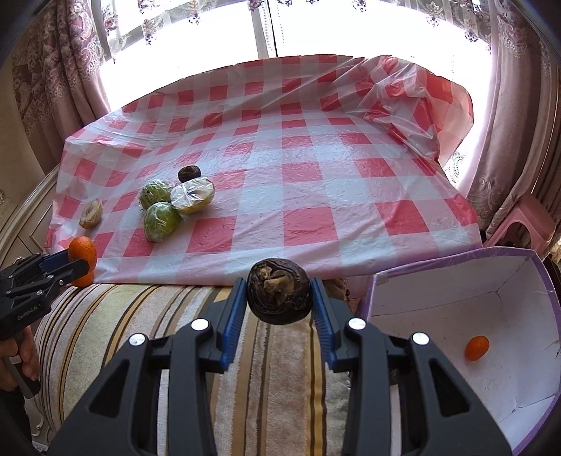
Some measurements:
(1) Tell me if the point at (x=311, y=186) is farther away than the point at (x=201, y=112). Yes or no?
Solution: No
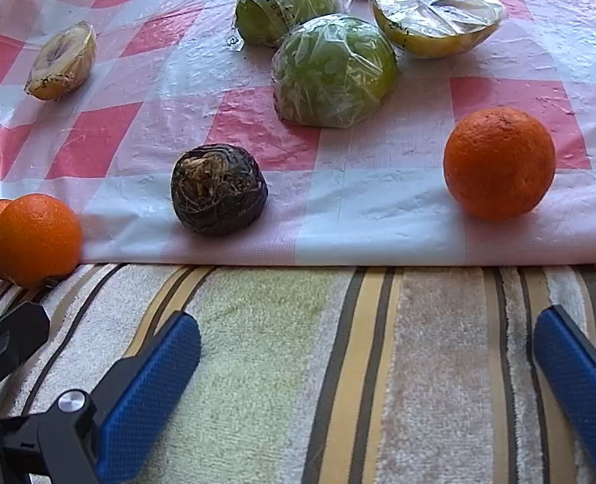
(2) Tell me if the point at (x=370, y=428) is farther away than the point at (x=522, y=251). Yes or no?
Solution: No
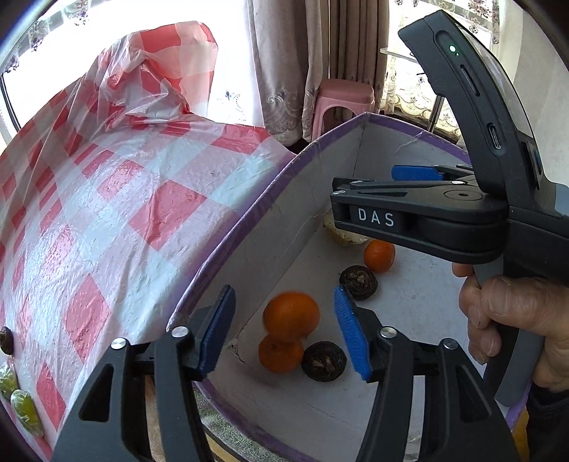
(3) Tell me if the point at (x=344, y=391) is farther away than the point at (x=334, y=210). Yes or no?
Solution: Yes
